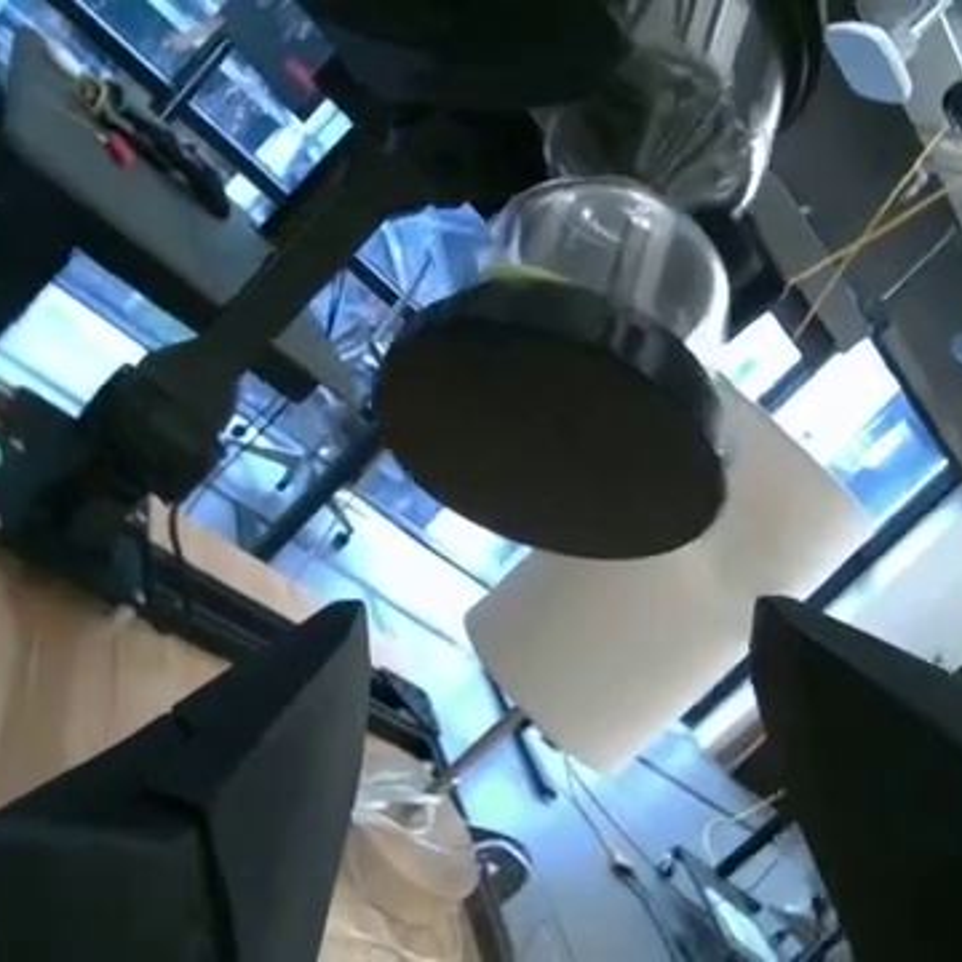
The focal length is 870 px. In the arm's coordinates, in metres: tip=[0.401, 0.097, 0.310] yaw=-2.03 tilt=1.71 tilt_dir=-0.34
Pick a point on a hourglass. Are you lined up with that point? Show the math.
Hourglass: pixel (559, 402)
Spot straight below the gripper: (578, 627)
Error right in the picture ~ -0.022 m
Error up in the picture ~ -0.008 m (measured parallel to the ground, though from here the point appears above the landing spot)
Picture right, in the arm's axes = (cos(yaw), sin(yaw)) = (cos(-2.03), sin(-2.03)) = (-0.443, -0.896)
Picture up, in the arm's axes = (-sin(yaw), cos(yaw)) = (0.896, -0.443)
Move = error right * picture right + error up * picture up = -0.022 * (-0.443, -0.896) + (-0.008) * (0.896, -0.443) = (0.003, 0.023) m
Goal = tip + move = (0.401, 0.097) + (0.003, 0.023) = (0.404, 0.120) m
Distance to move = sqrt(0.003**2 + 0.023**2) = 0.023 m
Lined up (within 0.02 m)? 0.023 >= 0.02, so no
